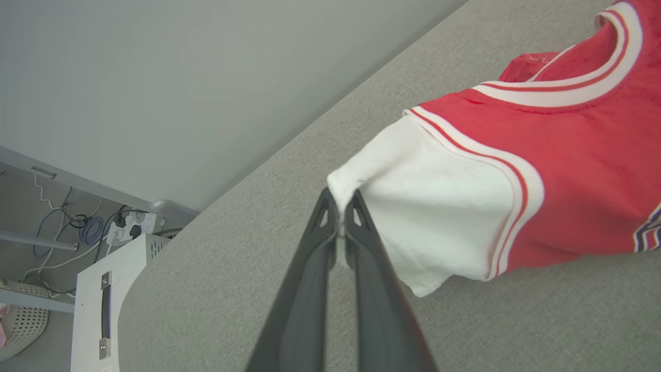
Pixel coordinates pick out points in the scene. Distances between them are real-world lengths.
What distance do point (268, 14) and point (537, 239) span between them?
0.466m

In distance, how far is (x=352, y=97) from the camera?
0.363m

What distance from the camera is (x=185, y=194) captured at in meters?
0.589

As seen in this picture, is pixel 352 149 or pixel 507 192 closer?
pixel 507 192

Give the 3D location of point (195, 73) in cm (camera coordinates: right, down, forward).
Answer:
(-22.3, -17.5, 41.8)

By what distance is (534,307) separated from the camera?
190 millimetres

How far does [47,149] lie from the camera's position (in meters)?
0.374

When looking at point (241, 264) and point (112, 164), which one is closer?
point (241, 264)

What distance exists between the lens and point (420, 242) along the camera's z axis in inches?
5.46

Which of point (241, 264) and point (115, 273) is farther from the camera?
point (115, 273)

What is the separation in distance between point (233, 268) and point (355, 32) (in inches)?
19.82

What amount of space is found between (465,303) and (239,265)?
0.767 feet

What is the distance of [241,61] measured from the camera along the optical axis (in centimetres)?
44.4

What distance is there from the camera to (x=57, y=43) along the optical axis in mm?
298

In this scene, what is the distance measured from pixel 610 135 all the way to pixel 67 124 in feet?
2.007

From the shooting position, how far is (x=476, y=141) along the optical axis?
0.149 metres

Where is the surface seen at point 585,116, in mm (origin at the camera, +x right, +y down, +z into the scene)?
(163, -39, 151)

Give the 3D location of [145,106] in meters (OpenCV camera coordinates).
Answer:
(-0.305, -0.118, 0.412)

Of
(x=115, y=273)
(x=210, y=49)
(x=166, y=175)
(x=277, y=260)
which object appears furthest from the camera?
(x=115, y=273)

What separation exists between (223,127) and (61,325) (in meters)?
1.027

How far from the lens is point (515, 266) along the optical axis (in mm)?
165

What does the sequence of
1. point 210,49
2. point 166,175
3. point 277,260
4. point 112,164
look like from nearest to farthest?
point 277,260 < point 210,49 < point 112,164 < point 166,175

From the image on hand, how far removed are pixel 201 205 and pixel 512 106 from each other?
2.198 feet
